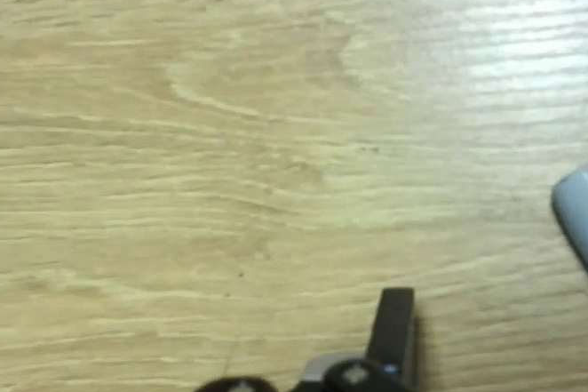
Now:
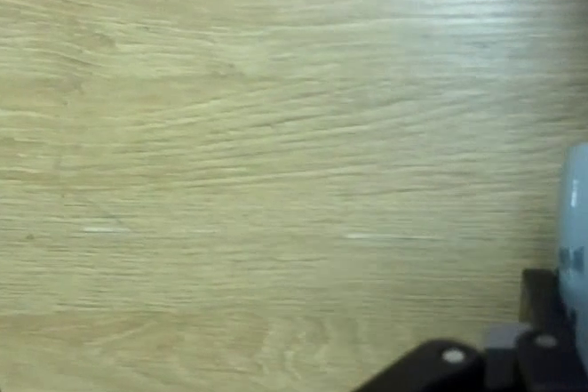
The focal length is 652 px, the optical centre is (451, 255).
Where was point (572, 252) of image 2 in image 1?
moved
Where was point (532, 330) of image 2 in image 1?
on the gripper
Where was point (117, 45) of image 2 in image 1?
[328, 179]
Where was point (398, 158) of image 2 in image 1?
out of view
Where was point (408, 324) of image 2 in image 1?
out of view
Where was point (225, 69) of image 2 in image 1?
[505, 205]
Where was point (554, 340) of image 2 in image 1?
on the gripper
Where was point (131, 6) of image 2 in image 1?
[352, 117]
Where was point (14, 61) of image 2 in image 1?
[163, 214]
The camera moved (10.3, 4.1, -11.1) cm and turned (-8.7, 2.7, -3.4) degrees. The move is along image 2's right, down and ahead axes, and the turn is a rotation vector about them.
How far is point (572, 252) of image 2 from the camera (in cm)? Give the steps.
Match in image 1: it moved, so can't triangulate
Depth by eye ≈ 15.8 cm
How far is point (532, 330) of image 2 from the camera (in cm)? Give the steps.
Match in image 1: it moves with the camera, so can't triangulate
Depth by eye ≈ 13.7 cm
